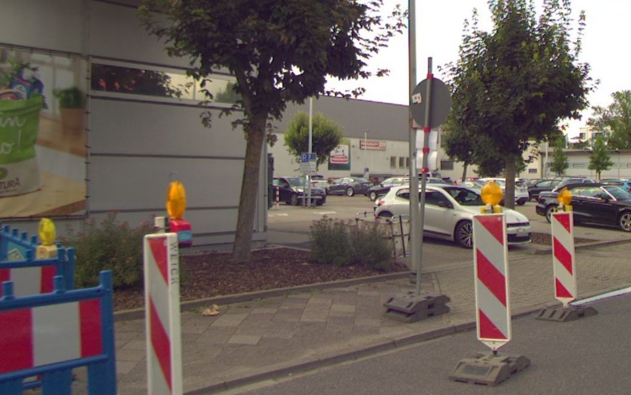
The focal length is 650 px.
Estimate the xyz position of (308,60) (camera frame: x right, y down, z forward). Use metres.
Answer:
(-0.09, -1.94, 9.63)

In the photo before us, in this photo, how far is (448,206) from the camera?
15101mm

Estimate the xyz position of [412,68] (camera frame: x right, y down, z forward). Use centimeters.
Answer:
(150, -190, 986)

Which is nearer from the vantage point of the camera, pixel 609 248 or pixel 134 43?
pixel 134 43

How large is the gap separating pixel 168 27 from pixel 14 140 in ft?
11.1

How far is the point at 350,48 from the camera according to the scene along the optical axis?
1096cm

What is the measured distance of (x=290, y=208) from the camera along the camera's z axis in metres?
29.1

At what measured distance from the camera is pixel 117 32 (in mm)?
12346

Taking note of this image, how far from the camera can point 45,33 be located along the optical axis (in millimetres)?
11542

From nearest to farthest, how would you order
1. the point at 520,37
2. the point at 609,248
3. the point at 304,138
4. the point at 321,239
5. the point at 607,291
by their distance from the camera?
the point at 607,291 < the point at 321,239 < the point at 609,248 < the point at 520,37 < the point at 304,138

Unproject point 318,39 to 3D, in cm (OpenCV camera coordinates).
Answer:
(6, -220, 941)

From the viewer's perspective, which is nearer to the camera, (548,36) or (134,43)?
(134,43)

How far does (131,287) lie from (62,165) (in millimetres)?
4064

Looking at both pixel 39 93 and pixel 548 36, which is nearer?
pixel 39 93

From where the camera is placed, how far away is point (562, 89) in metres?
16.3

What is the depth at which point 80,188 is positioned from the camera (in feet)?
39.2

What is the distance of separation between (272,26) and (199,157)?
5158 millimetres

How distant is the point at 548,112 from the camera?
55.0 ft

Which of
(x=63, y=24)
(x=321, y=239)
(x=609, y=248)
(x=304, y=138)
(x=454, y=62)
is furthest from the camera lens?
(x=304, y=138)

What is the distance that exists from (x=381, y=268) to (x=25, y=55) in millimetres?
6831

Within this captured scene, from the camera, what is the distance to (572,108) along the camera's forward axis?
1731 centimetres

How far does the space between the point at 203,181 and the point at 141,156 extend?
139 cm

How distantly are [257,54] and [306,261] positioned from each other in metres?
3.42
